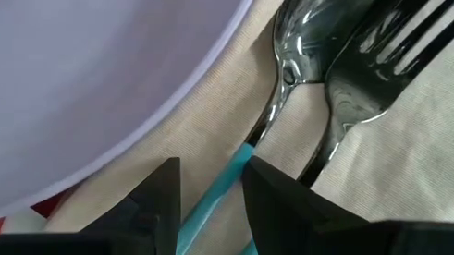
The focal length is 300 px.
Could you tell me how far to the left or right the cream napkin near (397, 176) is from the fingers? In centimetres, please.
Right: 6.3 centimetres
